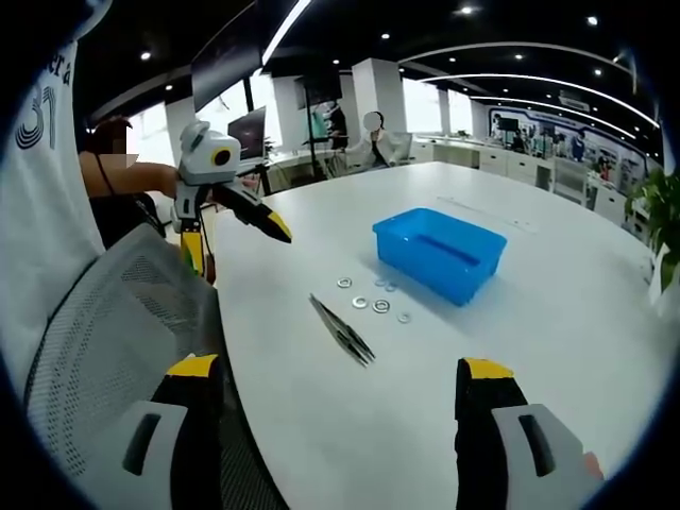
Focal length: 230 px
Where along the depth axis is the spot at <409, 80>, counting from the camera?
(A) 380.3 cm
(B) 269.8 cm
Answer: A
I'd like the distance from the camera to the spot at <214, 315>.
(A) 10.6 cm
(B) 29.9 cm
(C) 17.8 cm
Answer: B
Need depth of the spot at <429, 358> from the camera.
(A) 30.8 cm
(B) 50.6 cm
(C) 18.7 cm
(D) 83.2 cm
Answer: C
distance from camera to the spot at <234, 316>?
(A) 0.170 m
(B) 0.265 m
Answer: B
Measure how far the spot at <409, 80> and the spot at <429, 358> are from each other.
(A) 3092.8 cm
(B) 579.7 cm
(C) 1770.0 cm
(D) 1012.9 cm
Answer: B
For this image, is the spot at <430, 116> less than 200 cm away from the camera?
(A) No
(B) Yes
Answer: A
